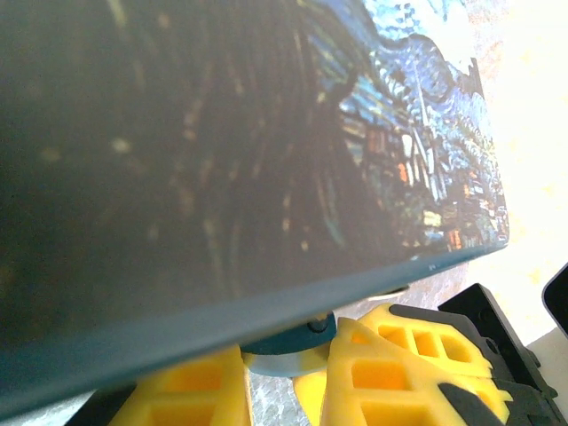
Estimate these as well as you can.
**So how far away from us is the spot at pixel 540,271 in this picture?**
about 56.0cm

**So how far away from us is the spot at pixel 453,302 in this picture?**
about 17.2cm

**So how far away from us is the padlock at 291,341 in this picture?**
about 8.0cm

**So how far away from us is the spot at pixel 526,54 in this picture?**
about 56.8cm

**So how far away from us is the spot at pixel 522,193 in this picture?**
about 57.5cm

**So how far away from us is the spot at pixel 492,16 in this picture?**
about 44.5cm

